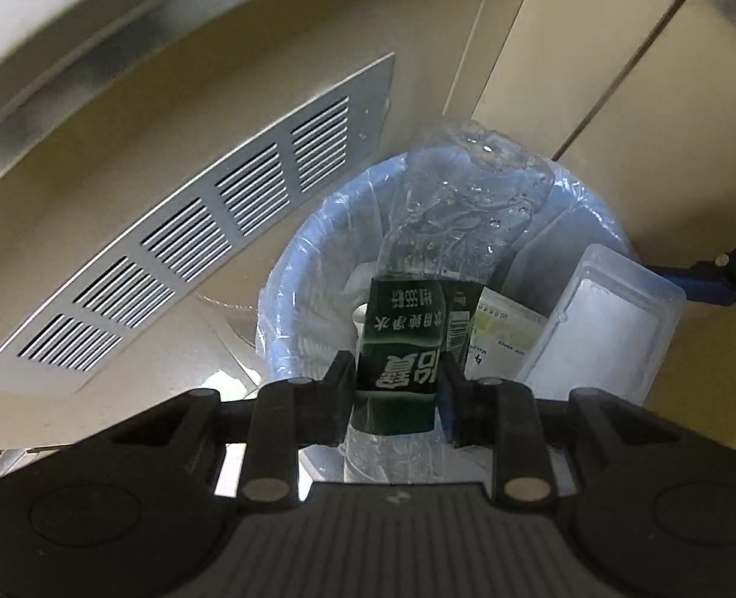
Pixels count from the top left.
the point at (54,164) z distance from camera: 93 mm
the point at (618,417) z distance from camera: 81 mm
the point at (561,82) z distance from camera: 218 mm
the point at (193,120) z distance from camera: 122 mm
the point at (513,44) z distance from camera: 224 mm
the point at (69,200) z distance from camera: 108 mm
